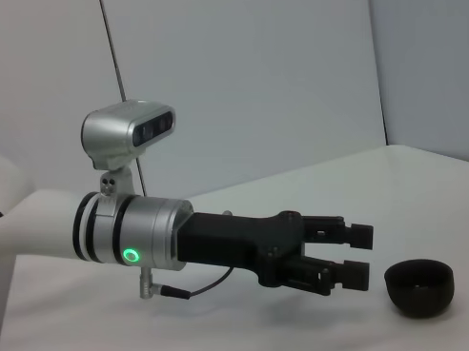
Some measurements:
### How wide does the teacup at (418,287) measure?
Roughly 4.8 centimetres.

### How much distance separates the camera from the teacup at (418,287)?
42.8 centimetres or so.

